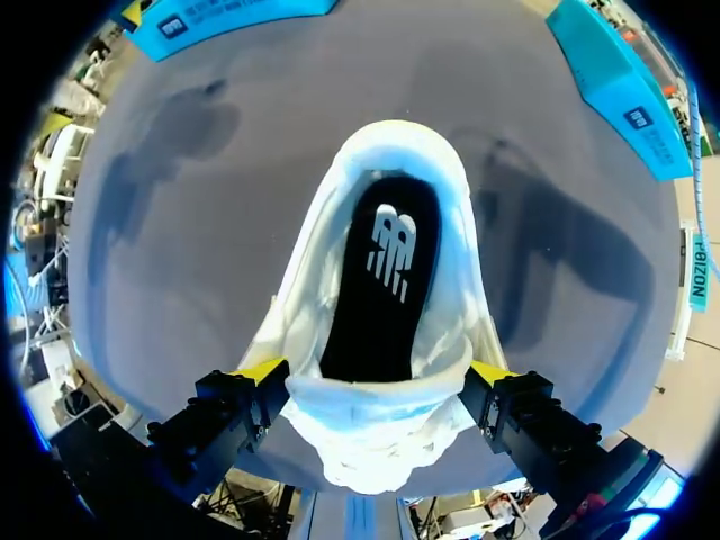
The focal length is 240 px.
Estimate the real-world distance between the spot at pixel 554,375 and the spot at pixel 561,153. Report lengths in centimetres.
27.3
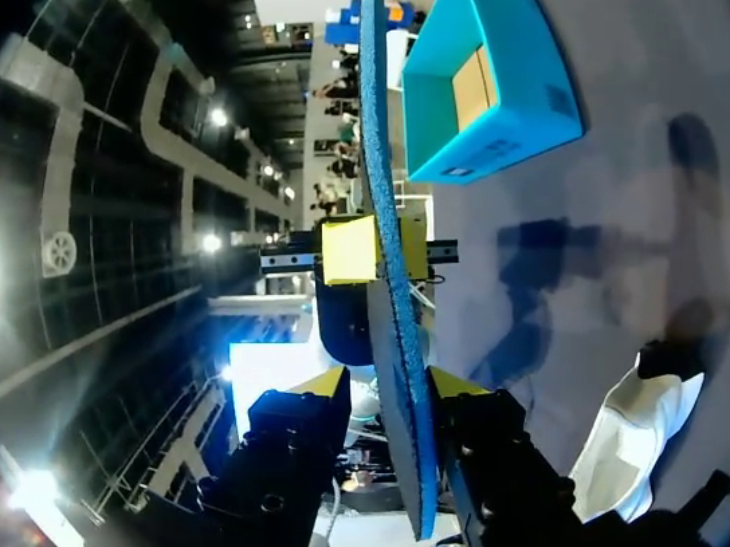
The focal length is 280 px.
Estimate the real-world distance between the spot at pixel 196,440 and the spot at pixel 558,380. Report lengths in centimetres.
671.1
